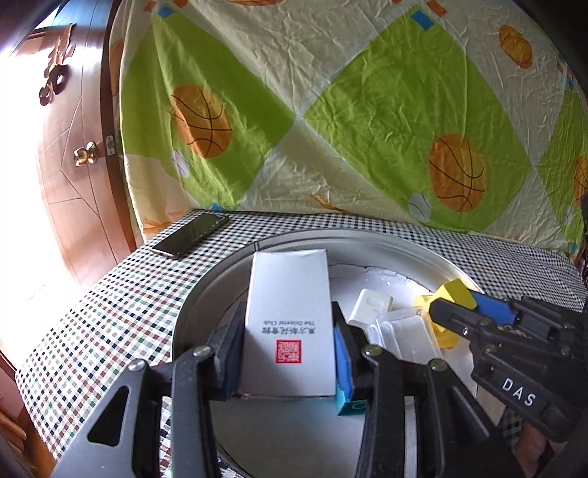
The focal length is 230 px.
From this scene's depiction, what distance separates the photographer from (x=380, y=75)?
264mm

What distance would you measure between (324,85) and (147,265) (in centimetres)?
41.7

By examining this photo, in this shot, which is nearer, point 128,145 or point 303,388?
point 303,388

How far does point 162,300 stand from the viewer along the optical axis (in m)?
0.246

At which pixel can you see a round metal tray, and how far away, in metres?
[206,291], 0.191 metres

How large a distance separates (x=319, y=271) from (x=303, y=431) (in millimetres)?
119

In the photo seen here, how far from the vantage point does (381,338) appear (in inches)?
6.12

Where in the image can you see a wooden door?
(70, 177)

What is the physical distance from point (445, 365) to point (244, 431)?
139mm

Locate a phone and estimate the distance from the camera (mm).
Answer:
(191,235), 381 mm

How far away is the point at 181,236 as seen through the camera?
0.381 metres

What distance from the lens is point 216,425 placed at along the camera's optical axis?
12.2 centimetres

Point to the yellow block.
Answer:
(454, 292)

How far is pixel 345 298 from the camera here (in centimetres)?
24.3

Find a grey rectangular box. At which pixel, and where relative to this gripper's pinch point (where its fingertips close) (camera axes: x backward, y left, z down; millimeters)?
(290,316), offset (32, -2, -5)

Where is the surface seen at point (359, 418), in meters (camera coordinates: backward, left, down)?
(-0.128, -0.055, 0.125)

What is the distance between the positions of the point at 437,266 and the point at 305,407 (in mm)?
194

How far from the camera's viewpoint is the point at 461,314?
4.11 inches

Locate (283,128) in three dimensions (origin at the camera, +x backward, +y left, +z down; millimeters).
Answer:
(-371, 7, -226)

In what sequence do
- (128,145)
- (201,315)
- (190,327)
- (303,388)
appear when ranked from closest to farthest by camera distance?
(303,388) < (190,327) < (201,315) < (128,145)

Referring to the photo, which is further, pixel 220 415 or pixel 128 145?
pixel 128 145

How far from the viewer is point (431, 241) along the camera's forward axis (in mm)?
362
